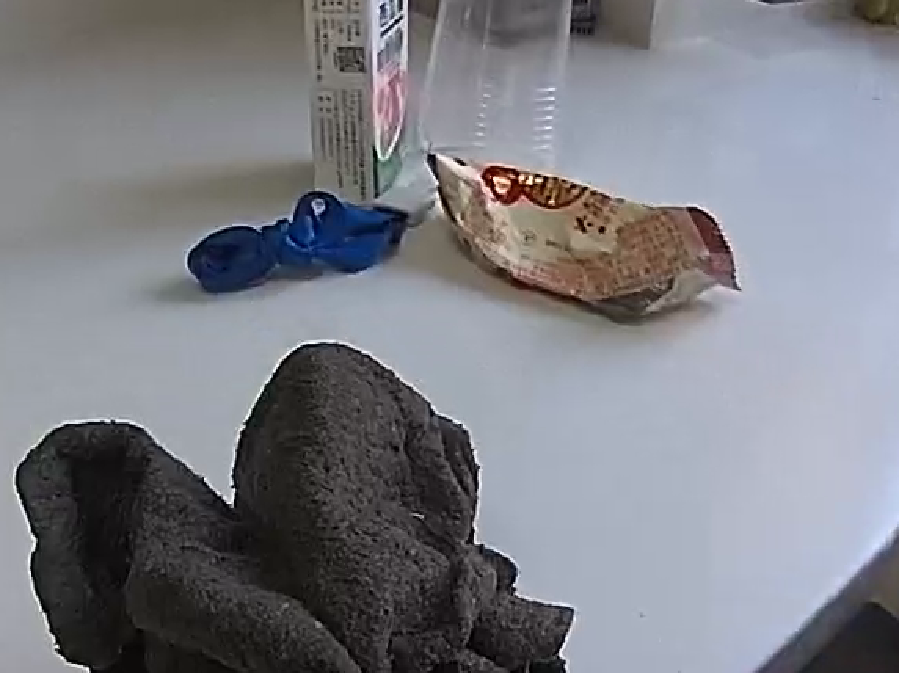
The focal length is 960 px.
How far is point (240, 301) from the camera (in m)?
0.33
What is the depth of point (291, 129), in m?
0.45
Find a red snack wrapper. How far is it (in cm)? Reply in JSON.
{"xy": [622, 258], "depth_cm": 31.3}
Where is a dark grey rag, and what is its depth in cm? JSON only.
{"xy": [239, 626], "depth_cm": 11.3}
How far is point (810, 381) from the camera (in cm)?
29.6
